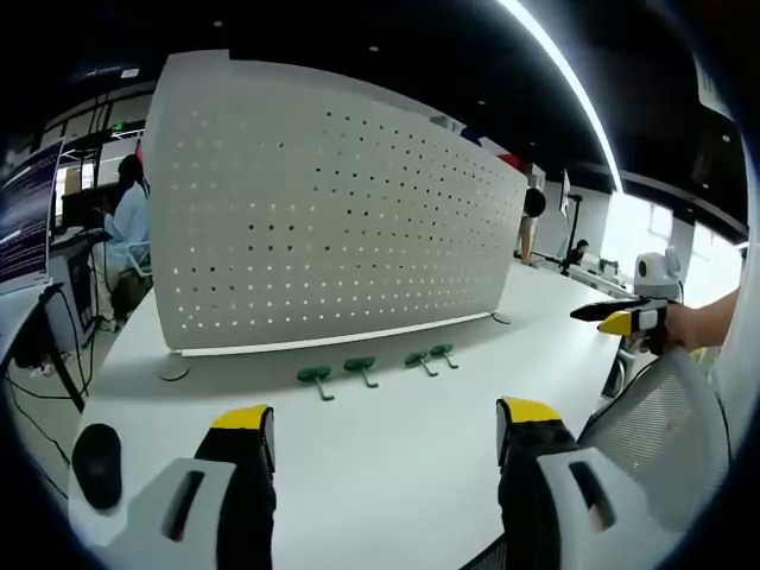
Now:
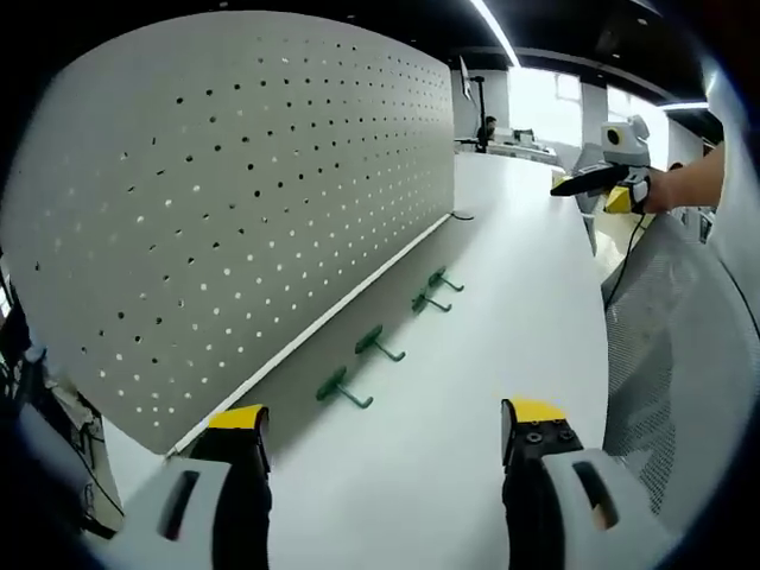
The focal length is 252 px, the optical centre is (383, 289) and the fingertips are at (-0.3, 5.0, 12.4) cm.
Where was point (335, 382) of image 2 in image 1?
[316, 375]
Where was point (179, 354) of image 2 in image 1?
[230, 296]
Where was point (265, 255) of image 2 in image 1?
[319, 271]
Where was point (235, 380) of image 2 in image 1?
[253, 338]
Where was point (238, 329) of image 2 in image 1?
[276, 307]
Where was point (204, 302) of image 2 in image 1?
[265, 276]
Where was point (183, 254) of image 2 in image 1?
[268, 242]
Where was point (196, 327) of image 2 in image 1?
[251, 287]
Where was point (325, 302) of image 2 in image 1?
[345, 328]
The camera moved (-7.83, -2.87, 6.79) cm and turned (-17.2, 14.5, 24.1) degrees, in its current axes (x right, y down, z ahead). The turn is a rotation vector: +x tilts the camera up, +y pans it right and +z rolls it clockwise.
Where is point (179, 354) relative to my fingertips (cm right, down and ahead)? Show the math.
In image 1: (230, 296)
Lens distortion: too large to triangulate
Depth ≈ 16.2 cm
Right of the camera ≈ -17.9 cm
Down from the camera ≈ 5.7 cm
Offset = (right, down, depth) − fingertips = (-17.9, 5.7, 16.2) − (-0.3, 5.0, 12.4) = (-17.6, 0.7, 3.8) cm
If I closed now, would that point be between the fingertips? no
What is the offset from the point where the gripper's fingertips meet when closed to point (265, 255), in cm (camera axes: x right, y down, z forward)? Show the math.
In image 1: (319, 271)
Lens distortion: too large to triangulate
Depth ≈ 21.9 cm
Right of the camera ≈ -11.2 cm
Down from the camera ≈ -3.2 cm
Offset = (right, down, depth) − fingertips = (-11.2, -3.2, 21.9) − (-0.3, 5.0, 12.4) = (-10.9, -8.2, 9.5) cm
If I closed now, would that point be between the fingertips? no
